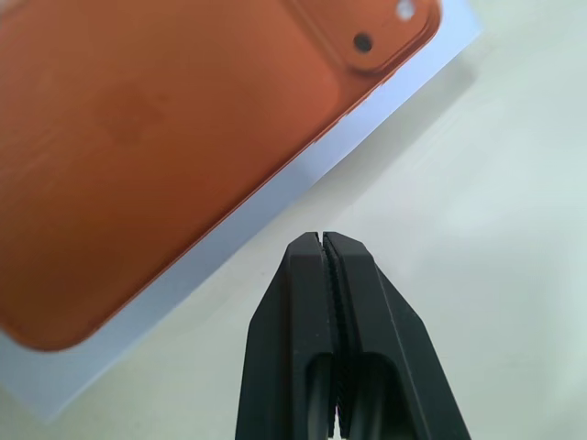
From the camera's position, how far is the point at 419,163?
155mm

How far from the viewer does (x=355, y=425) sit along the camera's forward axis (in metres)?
0.063

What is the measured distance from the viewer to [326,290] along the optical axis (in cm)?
6.9

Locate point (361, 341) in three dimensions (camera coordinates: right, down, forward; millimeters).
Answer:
(12, 20, 60)

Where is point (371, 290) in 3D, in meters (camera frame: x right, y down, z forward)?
(0.016, 0.013, 0.069)

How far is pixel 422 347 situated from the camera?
0.063 metres

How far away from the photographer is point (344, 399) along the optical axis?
0.064 m

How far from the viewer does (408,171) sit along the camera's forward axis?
0.506 feet

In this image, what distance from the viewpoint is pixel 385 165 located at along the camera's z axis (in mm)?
153

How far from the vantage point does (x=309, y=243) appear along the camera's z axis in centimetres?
8.4

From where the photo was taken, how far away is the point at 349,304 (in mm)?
66

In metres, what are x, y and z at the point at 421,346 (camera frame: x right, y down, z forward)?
(0.023, 0.022, 0.063)
